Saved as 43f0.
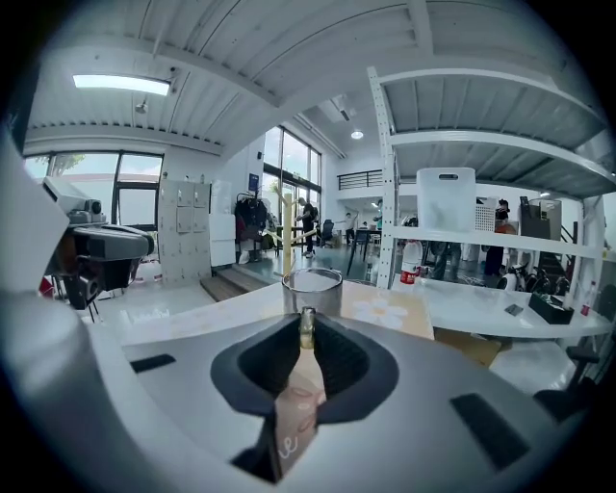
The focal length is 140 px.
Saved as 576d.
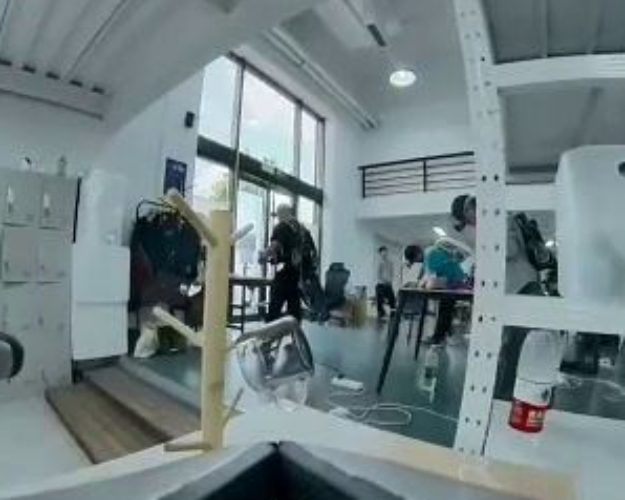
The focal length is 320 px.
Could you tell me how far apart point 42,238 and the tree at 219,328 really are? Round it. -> Around 2.7 m
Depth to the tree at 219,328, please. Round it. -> Around 0.3 m
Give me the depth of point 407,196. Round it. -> Around 6.2 m
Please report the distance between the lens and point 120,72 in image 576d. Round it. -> Around 2.4 m
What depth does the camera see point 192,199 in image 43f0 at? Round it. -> Around 2.1 m
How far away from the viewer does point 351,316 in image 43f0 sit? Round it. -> Around 0.4 m
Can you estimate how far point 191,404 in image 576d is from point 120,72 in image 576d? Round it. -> Around 2.9 m
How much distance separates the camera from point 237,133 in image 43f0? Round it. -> Around 2.2 m
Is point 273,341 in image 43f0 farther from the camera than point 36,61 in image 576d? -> No
